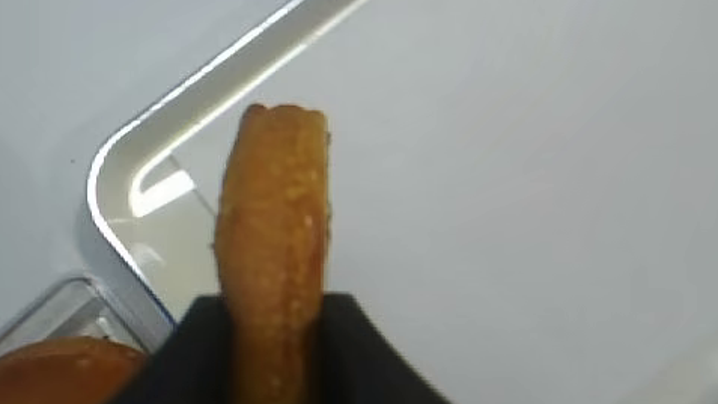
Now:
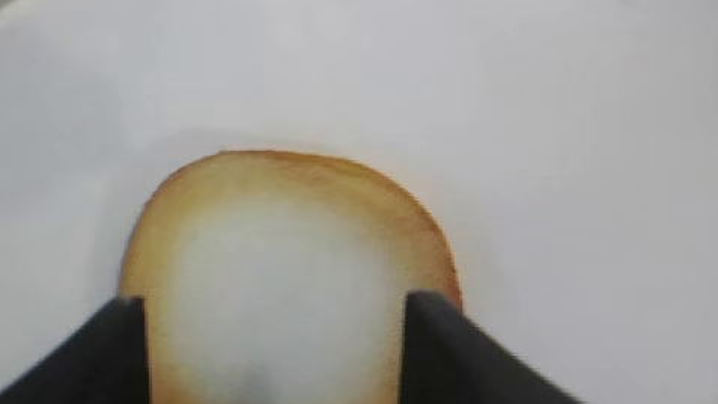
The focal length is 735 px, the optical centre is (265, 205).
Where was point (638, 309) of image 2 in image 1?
out of view
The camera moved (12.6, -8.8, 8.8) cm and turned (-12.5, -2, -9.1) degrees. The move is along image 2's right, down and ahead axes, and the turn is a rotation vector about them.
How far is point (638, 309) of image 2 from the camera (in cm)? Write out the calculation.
Same point in image 1: out of view, so can't triangulate
Estimated depth ~ 21.9 cm
